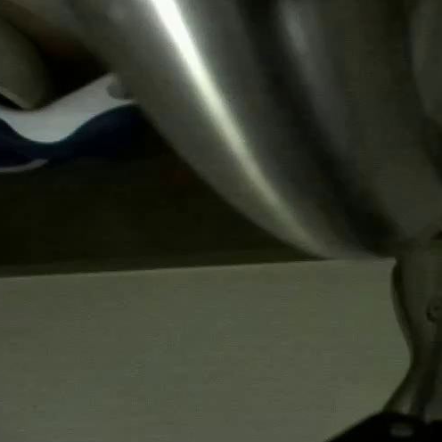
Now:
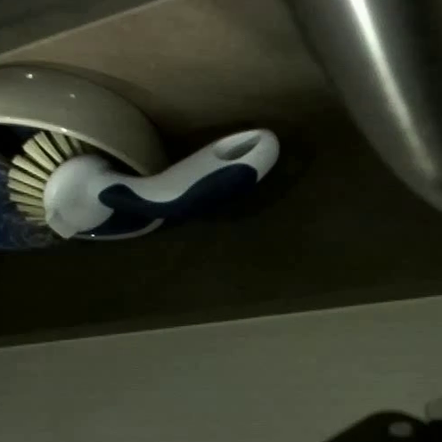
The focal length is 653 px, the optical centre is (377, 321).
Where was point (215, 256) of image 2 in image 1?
[111, 200]
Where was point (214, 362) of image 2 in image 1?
[111, 315]
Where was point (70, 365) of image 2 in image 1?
out of view
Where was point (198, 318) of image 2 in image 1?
[93, 266]
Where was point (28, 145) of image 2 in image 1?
out of view
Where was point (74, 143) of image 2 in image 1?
out of view
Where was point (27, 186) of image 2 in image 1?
out of view
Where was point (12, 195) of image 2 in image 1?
out of view
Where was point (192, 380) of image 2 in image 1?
[86, 333]
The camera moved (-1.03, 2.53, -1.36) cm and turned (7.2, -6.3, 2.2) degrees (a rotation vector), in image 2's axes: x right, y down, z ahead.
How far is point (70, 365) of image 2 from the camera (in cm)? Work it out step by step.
In image 1: out of view, so can't triangulate
Depth ≈ 46.6 cm
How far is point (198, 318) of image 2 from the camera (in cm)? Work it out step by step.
In image 1: (93, 266)
Lens distortion: small
With the camera's turn undone = (93, 266) rotated by (-7.2, 6.3, -2.2) degrees = (175, 358)
Parallax in y = 358 − 318 = 40 px
Pixels from centre = 358 − 321 = 37 px
Depth = (focal length × move down − pixels from centre × move ahead) / parallax = (653 × 2.53 − 37 × (-1.36)) / 40 = (1652.09 − (-50.32)) / 40 = 1702.41 / 40 = 42.6 cm
